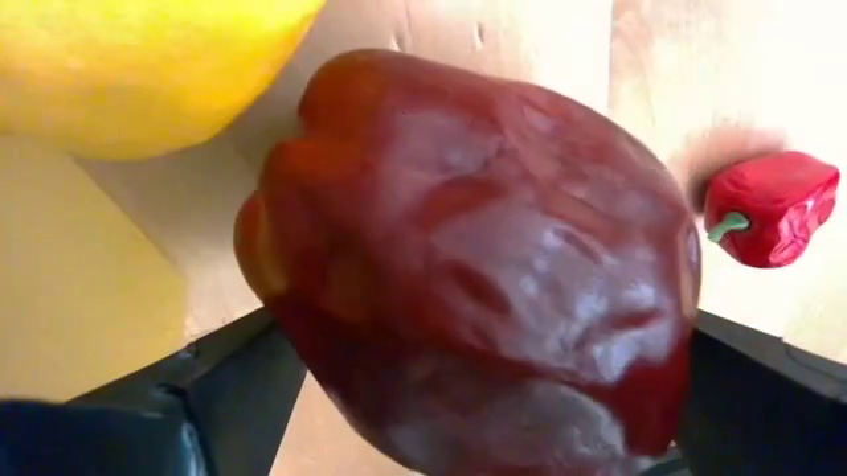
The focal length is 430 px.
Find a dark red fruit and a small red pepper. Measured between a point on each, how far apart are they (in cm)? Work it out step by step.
Dark red fruit: pixel (477, 266), depth: about 6.2 cm
Small red pepper: pixel (768, 204), depth: about 12.2 cm
Gap across the image: about 9.2 cm
Depth gap = 12.2 - 6.2 = 6.0 cm
Distance = sqrt(gap across the image^2 + depth gap^2) = sqrt(9.2^2 + 6.0^2) = 11.0 cm
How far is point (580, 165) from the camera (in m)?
0.070
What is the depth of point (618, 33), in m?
0.108
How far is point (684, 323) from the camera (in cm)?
7.0
